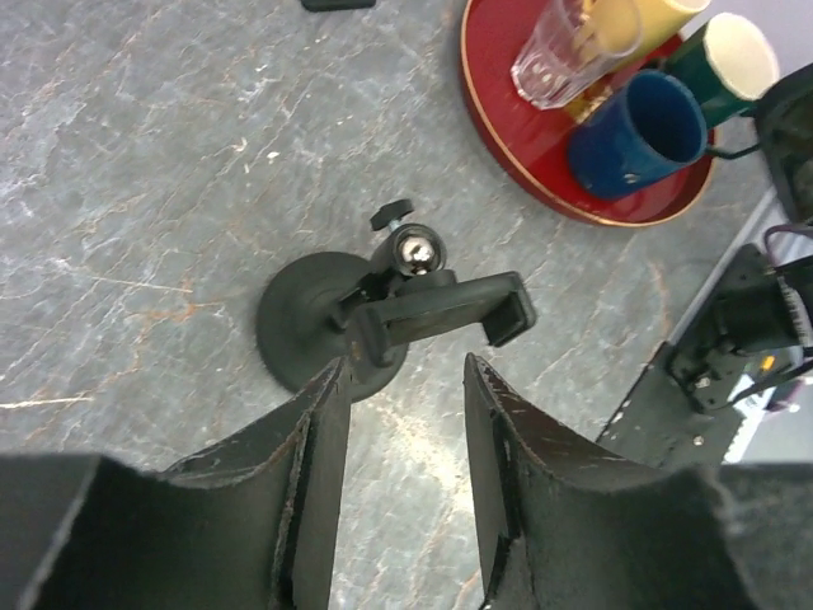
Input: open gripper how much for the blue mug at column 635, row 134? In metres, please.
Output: 0.081 metres
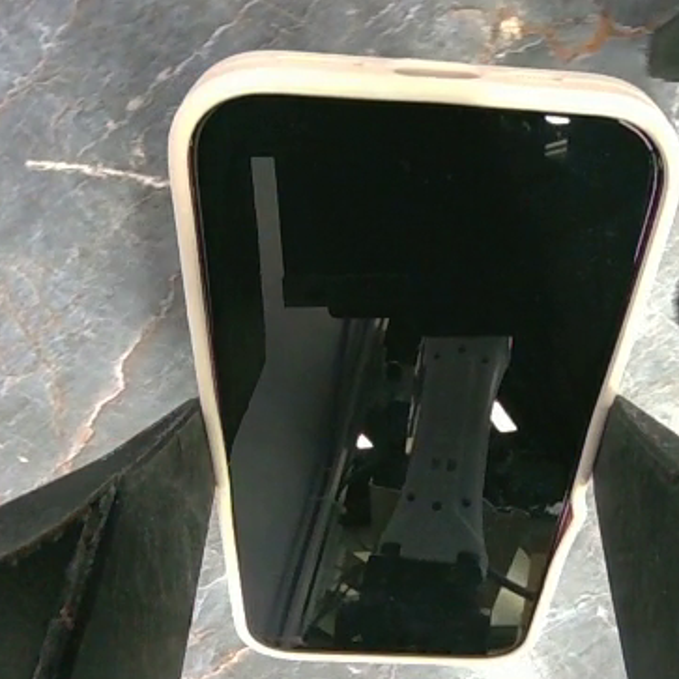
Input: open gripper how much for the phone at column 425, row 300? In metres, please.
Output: 0.074 metres
